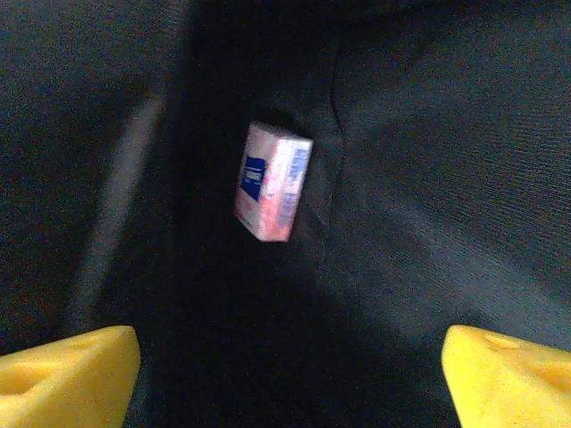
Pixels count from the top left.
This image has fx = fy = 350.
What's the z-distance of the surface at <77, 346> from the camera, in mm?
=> It's about 78 millimetres away.
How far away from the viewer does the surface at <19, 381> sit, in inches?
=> Depth: 2.8 inches.
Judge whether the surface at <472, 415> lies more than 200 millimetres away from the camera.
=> No.
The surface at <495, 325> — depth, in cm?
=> Close to 10.9 centimetres.
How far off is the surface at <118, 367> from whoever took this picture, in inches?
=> Close to 3.3 inches.
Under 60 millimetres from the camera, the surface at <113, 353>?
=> No.
